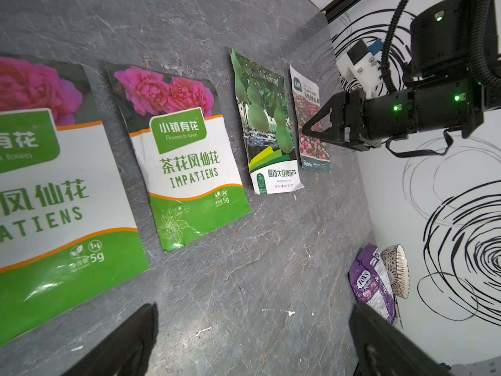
Quick one: fingertip distance to the green-white packet at (x=168, y=105)? No need to be exact. Tell me briefly. roughly 18 cm
Tell me the sideways offset of the purple snack pouch relative to the end effector. No need to be exact. Tell me briefly. 24 cm to the right, more or less.
